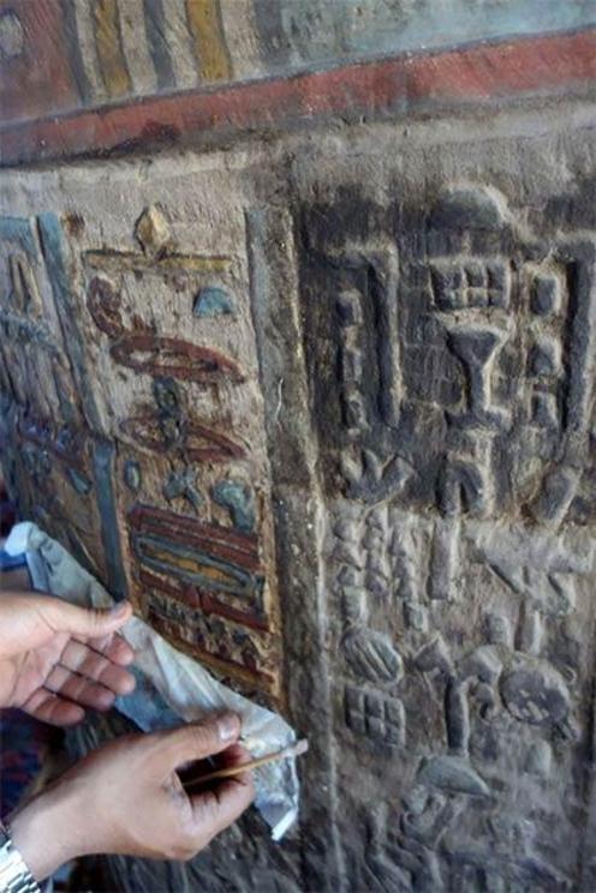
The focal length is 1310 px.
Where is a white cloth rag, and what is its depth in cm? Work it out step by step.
Pixel: (168, 677)
Opposite edges: (12, 528), (296, 797)
Apparent size = √((296 - 12)² + (797 - 528)²) = 391 px
Real size ≈ 31.7 cm
Depth = focal length · real size / apparent size = 1310 · 31.7 / 391 = 106.2 cm
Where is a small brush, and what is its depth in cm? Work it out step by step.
Pixel: (250, 765)
Opposite edges: (184, 785), (308, 745)
Apparent size = √((308 - 184)² + (785 - 745)²) = 130 px
Real size ≈ 9.9 cm
Depth = focal length · real size / apparent size = 1310 · 9.9 / 130 = 99.8 cm
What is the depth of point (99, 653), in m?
1.096
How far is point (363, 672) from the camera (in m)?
0.952
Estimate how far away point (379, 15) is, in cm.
77.9
